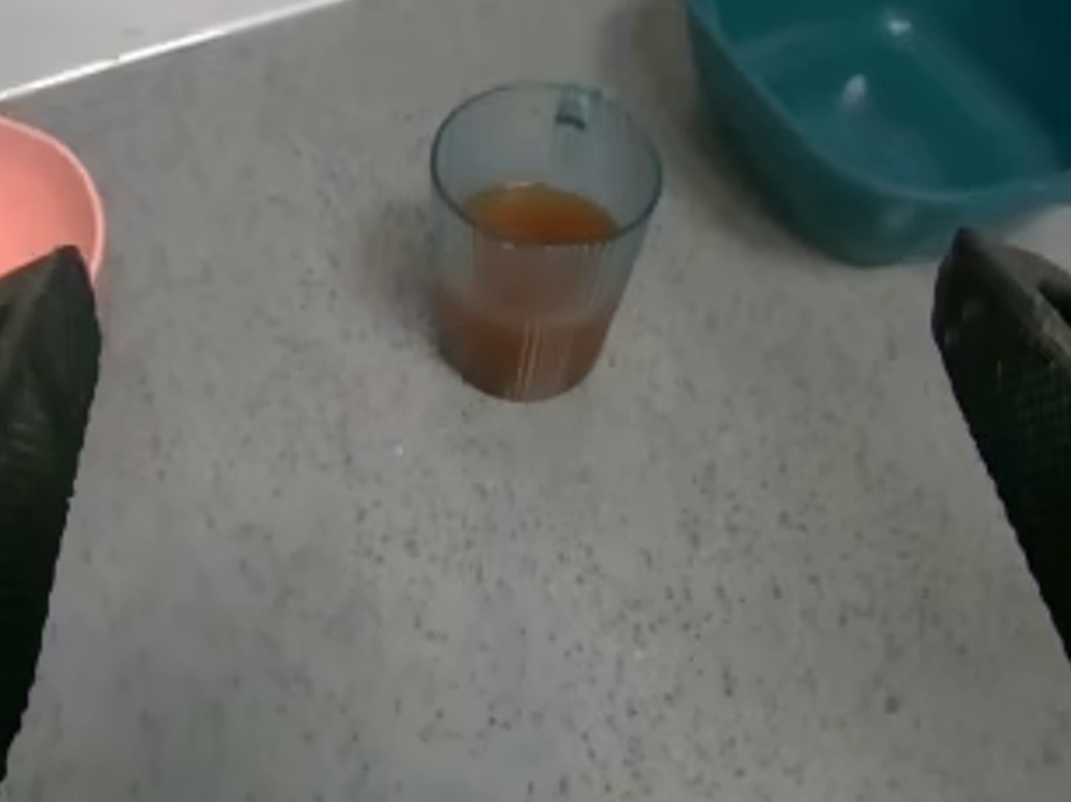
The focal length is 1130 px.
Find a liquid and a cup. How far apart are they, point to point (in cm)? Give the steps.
Liquid: at (530, 295), depth ~ 41.1 cm
Cup: at (544, 155), depth ~ 45.0 cm
Gap across the image ~ 5.7 cm
Depth gap = 45.0 - 41.1 = 3.9 cm
Total distance = sqrt(gap across the image**2 + depth gap**2) = sqrt(5.7**2 + 3.9**2) = 6.9 cm
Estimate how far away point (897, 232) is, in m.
0.477
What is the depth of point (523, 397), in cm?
47.2
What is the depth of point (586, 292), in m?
0.412
